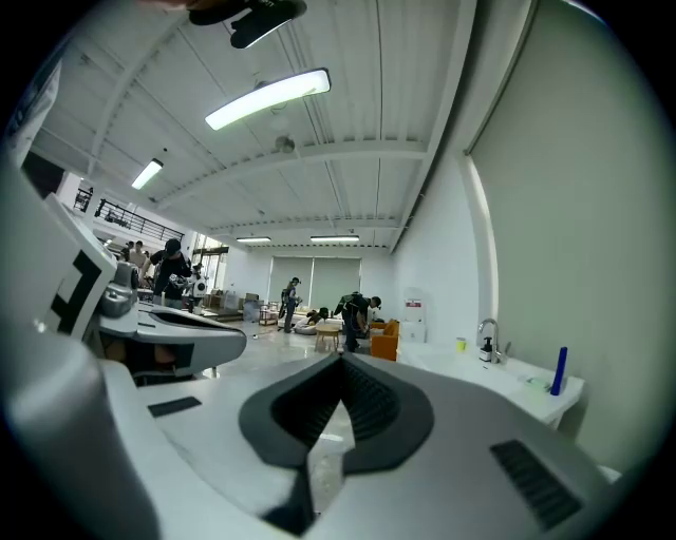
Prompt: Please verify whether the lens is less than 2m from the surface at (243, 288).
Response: no

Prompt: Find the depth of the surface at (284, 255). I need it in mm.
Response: Somewhere near 4794mm.

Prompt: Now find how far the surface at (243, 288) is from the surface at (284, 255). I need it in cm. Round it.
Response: About 185cm, straight-line.

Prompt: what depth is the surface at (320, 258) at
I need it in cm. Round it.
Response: Maybe 478cm.

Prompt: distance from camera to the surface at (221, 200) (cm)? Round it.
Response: It's roughly 266cm from the lens.

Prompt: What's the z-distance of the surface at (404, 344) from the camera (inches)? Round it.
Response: Close to 46in.

